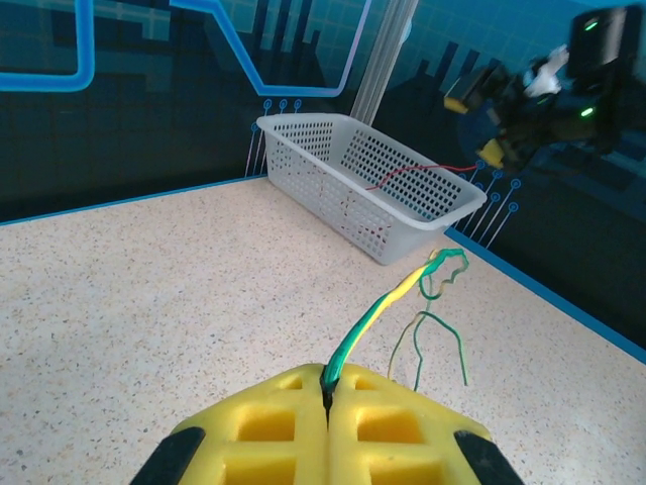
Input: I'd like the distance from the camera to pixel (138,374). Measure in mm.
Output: Seen from the camera, pixel (138,374) lies at a depth of 341 millimetres.
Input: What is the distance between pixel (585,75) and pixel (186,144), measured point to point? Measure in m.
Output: The vector from pixel (585,75) to pixel (186,144) has a length of 0.512 metres.
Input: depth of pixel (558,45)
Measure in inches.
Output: Relative to the camera, pixel (558,45) sits at a depth of 24.2 inches.
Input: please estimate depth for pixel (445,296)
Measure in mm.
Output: Pixel (445,296) has a depth from the camera of 579 millimetres.
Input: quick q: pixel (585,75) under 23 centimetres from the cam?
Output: no
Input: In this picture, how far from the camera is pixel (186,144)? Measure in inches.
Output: The camera sees pixel (186,144) at a depth of 23.2 inches.
